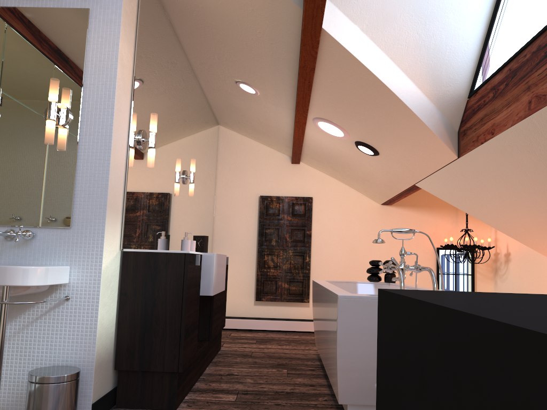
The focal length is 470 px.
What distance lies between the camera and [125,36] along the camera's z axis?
2.56 meters

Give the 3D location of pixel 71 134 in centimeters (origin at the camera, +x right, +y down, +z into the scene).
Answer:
(-102, -45, 239)

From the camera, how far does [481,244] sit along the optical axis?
549 centimetres

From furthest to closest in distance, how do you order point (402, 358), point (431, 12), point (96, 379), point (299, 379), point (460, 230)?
point (460, 230), point (299, 379), point (431, 12), point (96, 379), point (402, 358)

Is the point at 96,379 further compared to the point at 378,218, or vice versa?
the point at 378,218

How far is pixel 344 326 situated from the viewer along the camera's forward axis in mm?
2328

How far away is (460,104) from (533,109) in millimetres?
891

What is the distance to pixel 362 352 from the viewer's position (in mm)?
2352

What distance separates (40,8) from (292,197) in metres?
3.68

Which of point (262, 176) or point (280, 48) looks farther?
point (262, 176)

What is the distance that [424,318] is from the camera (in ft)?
1.47

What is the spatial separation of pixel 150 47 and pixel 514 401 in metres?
3.11

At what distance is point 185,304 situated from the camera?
2556 millimetres

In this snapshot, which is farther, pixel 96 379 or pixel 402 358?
pixel 96 379

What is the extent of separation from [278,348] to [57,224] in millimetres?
2642

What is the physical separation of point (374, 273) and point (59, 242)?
2822 mm

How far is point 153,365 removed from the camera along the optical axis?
2.54 meters

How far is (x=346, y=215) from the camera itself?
580cm

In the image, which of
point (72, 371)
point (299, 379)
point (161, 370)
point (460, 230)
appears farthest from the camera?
point (460, 230)

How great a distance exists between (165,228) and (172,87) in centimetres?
106

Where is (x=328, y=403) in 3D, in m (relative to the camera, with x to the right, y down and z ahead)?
(0.32, 1.05, 2.77)

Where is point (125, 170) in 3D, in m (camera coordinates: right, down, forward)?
(-0.82, -0.30, 2.62)

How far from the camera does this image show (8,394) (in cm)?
230
